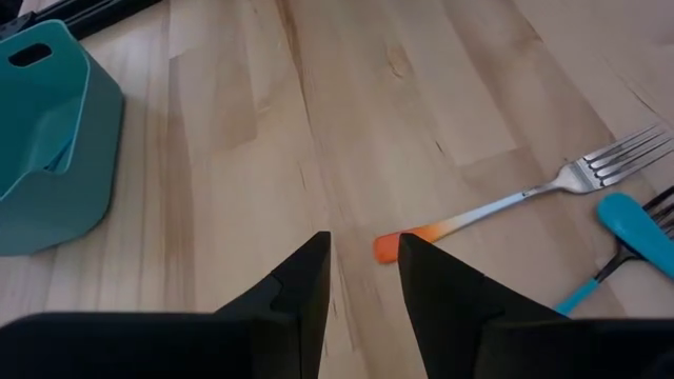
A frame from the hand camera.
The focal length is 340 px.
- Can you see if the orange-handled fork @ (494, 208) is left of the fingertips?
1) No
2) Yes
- 1)
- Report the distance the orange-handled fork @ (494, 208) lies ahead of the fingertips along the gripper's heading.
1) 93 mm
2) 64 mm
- 1)
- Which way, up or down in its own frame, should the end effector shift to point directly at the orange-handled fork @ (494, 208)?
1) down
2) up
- 1)
